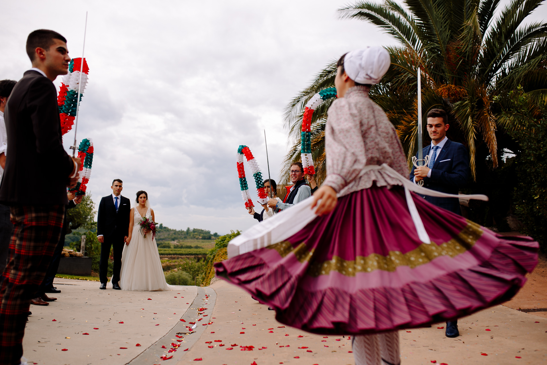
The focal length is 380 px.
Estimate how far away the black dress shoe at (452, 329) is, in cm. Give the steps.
Edge pixels: (452, 321), (452, 337)
True size parallel to the image plane: about 17.6 cm
Apparent size = 337 - 321 = 16 px
Distance from the camera = focal length * true size / apparent size = 380 * 17.6 / 16 = 418.0 cm
